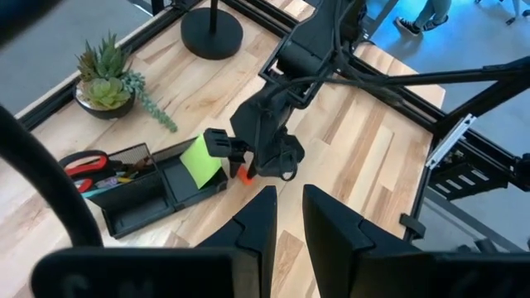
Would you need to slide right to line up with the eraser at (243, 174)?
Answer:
No.
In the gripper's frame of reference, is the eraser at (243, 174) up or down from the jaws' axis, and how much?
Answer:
17.1 centimeters down.
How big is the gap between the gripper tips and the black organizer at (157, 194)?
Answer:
approx 43.0 centimeters
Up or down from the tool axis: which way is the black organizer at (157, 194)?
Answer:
Down.
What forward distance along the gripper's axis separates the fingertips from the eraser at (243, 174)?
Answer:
Approximately 39.5 centimeters.
